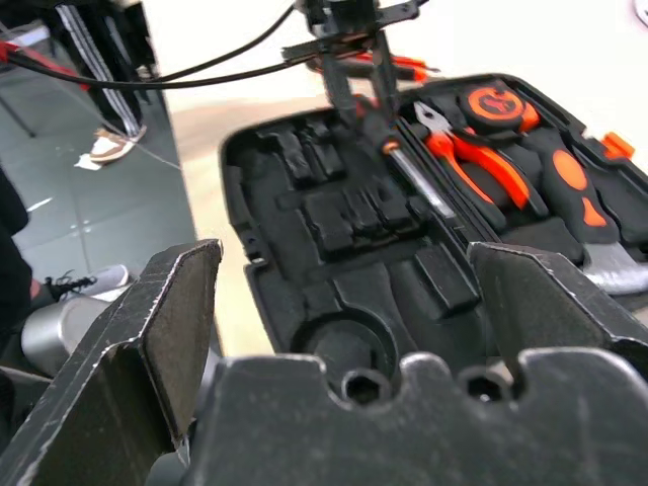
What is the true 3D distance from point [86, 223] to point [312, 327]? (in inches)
53.9 in
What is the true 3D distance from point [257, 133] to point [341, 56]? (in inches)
3.6 in
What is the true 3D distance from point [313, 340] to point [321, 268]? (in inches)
2.2 in
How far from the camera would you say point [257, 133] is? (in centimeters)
33.5 cm
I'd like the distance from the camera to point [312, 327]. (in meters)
0.231 m
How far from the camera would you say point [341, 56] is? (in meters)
0.300 m
